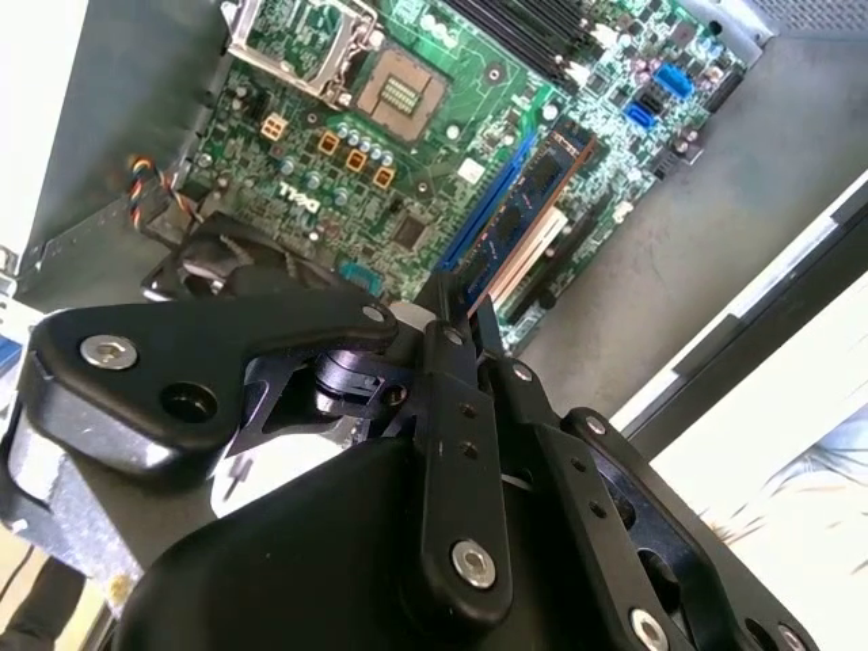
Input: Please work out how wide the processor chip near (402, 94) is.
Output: approximately 3.9 cm
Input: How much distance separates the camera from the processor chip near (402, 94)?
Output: approximately 30.2 cm
